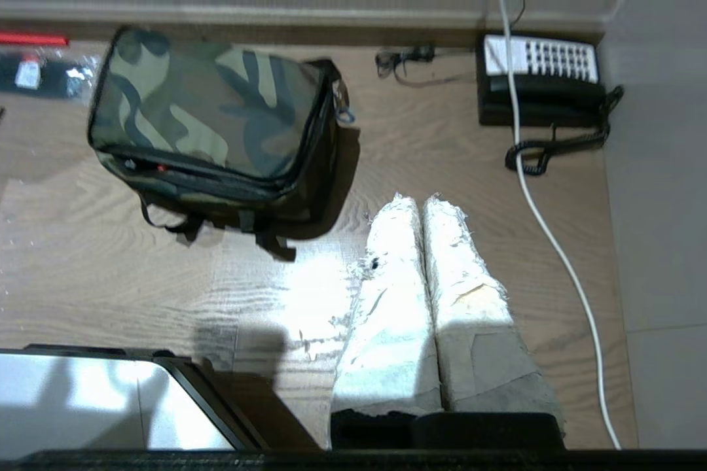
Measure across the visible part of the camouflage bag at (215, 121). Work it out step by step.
True size ≈ 29.6 cm
Edge pixels: (198, 229), (228, 44)
Apparent size = √((228 − 198)² + (229 − 44)²) = 187 px
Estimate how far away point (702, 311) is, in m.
0.49
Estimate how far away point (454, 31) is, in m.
0.76
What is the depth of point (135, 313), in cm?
66.6
